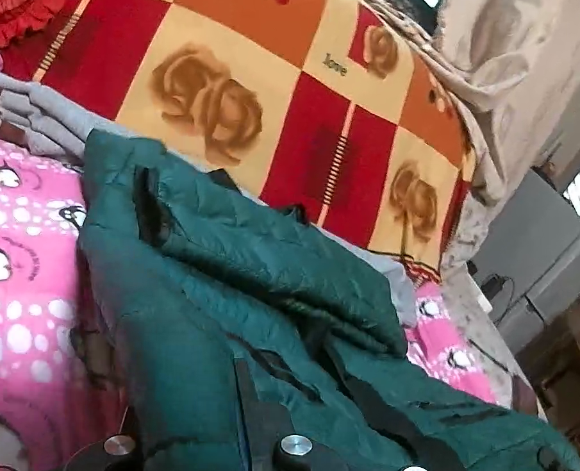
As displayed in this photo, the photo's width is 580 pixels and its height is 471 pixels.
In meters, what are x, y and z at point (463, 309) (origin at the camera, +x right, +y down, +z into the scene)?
(0.459, 0.176, 0.949)

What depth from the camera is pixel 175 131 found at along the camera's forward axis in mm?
586

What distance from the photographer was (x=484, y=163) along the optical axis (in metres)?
1.006

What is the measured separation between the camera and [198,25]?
58.7 centimetres

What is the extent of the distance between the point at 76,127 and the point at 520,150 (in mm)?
1367

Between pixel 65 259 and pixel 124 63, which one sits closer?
pixel 65 259

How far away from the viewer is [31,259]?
10.27 inches

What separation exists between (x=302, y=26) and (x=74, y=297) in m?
0.647

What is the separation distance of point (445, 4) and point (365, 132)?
2.004ft

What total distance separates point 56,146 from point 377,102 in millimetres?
636

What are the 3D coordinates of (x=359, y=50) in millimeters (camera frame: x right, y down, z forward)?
(162, -386, 762)

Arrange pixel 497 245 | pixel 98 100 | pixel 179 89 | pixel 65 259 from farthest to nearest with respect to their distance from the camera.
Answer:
pixel 497 245 > pixel 179 89 > pixel 98 100 > pixel 65 259

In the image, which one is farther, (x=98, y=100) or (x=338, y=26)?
(x=338, y=26)

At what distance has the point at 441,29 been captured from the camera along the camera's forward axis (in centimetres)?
96.3

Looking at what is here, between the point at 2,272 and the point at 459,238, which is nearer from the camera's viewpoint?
the point at 2,272

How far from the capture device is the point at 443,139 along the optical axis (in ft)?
3.043

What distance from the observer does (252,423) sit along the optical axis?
0.084 meters

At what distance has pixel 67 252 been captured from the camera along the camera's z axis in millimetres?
289

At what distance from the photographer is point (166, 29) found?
1.845ft

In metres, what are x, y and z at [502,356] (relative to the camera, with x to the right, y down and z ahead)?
(0.561, 0.284, 0.881)

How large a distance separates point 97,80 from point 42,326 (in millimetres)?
431

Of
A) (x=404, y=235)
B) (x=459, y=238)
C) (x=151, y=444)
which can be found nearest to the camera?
(x=151, y=444)

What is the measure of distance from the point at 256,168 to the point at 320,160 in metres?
0.141
